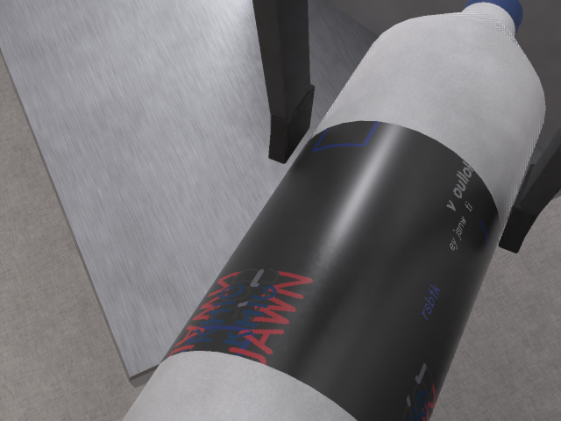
How far into the scene is point (551,84), counting from the camera? In cm, please. Format: JSON
Answer:
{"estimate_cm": 56.7}
Nearer to camera: point (1,355), or the bottle at (368,238)? Format: JSON
Answer:
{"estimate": "bottle at (368,238)"}
What's the distance from my viewpoint to point (13,403)? In cm, please. Format: JSON
Answer:
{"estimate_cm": 117.8}
Could you estimate how far point (514,122) is from the camera? In cm, please. Format: JSON
Answer:
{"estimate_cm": 34.0}
